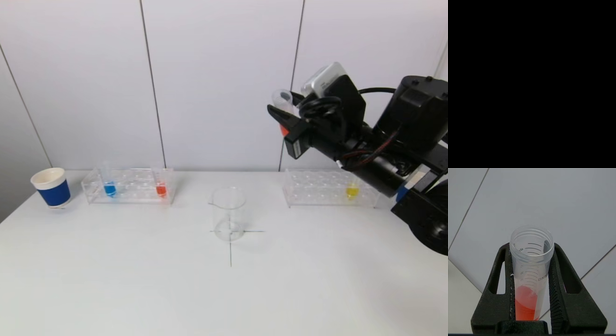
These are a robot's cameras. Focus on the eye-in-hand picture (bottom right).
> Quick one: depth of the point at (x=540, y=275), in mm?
The estimated depth of the point at (x=540, y=275) from the camera is 114 millimeters.
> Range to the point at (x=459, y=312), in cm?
The z-distance from the camera to the point at (x=459, y=312) is 39.4 centimeters.
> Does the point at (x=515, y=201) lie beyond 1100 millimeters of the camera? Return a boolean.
False
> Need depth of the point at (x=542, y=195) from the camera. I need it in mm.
The point at (x=542, y=195) sits 399 millimeters from the camera.
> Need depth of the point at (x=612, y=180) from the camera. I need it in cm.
The distance from the camera to the point at (x=612, y=180) is 34.9 centimeters.
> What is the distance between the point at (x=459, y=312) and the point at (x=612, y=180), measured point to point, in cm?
The point at (x=612, y=180) lies at a distance from the point at (x=459, y=312) of about 49.3 centimeters.
